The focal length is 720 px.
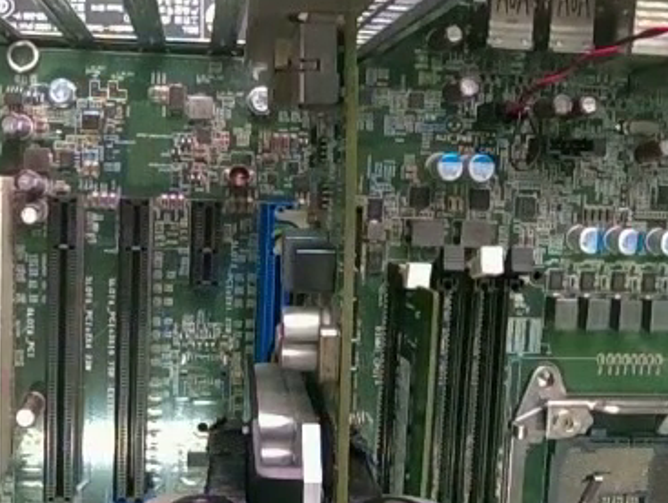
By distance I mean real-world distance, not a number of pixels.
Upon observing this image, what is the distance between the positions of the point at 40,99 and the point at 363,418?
0.447ft

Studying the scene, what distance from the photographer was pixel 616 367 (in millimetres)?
240

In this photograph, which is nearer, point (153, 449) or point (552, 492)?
point (153, 449)

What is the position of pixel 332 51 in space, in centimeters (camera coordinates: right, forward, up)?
(0.0, 12.5, 3.5)

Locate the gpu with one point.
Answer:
[343,201]

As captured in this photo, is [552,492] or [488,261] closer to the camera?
[488,261]

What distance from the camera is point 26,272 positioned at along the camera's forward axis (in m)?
0.202

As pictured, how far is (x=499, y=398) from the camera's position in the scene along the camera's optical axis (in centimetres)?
23.0

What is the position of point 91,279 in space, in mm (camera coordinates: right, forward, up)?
(-72, 206, -8)

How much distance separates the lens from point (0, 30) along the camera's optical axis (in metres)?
0.180

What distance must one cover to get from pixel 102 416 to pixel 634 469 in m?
0.168

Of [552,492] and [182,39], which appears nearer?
[182,39]

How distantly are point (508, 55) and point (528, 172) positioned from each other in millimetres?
36

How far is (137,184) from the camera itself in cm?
20.5

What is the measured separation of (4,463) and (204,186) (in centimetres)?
9.9

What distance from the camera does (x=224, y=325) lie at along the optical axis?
0.705ft

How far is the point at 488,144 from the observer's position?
225 mm

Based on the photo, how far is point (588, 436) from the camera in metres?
0.238

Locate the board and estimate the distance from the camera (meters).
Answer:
(155, 150), 0.206 meters
